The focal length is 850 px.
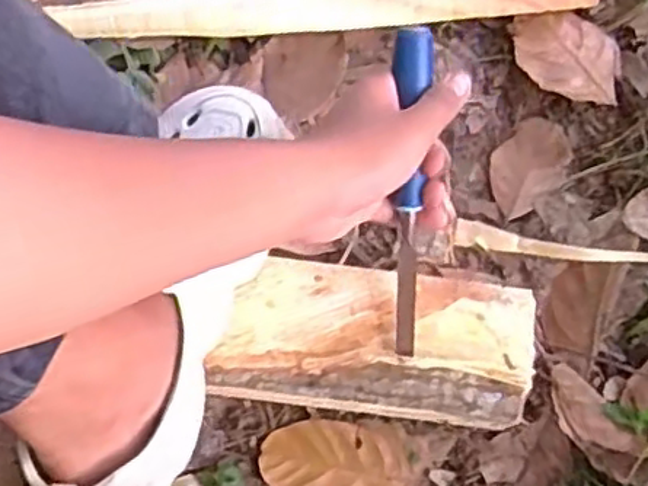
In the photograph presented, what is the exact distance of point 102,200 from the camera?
13.17 inches

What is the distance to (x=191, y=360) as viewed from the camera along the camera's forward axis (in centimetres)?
54.5

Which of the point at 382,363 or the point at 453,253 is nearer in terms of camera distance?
the point at 382,363

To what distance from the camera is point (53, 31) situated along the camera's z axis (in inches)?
15.52

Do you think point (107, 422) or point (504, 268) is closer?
point (107, 422)

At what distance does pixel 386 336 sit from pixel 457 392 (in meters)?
0.06

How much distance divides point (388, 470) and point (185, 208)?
0.30m

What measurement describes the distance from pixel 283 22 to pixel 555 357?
34.2 centimetres

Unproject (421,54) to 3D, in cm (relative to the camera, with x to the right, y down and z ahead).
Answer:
(5.7, -11.1, 49.7)

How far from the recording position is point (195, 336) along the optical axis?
0.54 meters

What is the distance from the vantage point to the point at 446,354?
21.71 inches

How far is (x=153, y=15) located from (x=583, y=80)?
346 millimetres

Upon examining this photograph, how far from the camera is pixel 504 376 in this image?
0.55 meters

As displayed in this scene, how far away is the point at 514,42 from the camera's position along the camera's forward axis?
70.4 cm

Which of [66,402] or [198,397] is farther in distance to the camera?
[198,397]

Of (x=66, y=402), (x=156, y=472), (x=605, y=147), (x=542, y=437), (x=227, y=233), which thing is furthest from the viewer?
(x=605, y=147)

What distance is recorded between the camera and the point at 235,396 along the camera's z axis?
2.032ft

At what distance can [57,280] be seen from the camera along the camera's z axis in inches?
12.77

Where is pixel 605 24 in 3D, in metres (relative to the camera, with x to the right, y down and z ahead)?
(0.237, -0.185, 0.710)

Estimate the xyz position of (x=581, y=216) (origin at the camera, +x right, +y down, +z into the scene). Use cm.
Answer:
(19.9, -2.1, 65.0)

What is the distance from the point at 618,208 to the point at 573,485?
8.37 inches

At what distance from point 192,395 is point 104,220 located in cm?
23.6

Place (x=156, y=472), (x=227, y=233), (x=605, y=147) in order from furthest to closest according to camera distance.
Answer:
(x=605, y=147) > (x=156, y=472) > (x=227, y=233)
